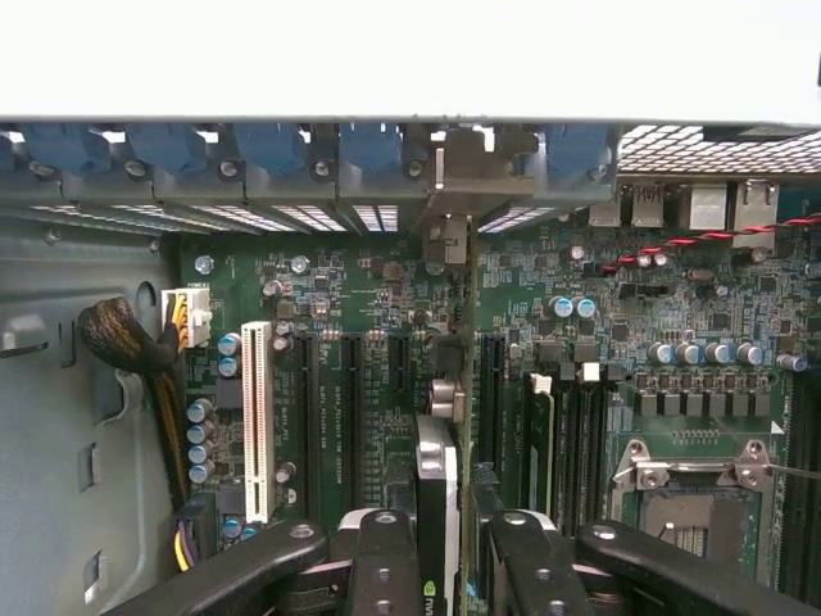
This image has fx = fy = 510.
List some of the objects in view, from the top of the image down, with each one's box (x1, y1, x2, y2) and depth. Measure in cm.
- red and black wire: [602, 213, 821, 275]; 18.2 cm
- green motherboard: [181, 217, 815, 584]; 22.7 cm
- black cable bundle: [78, 296, 189, 509]; 15.4 cm

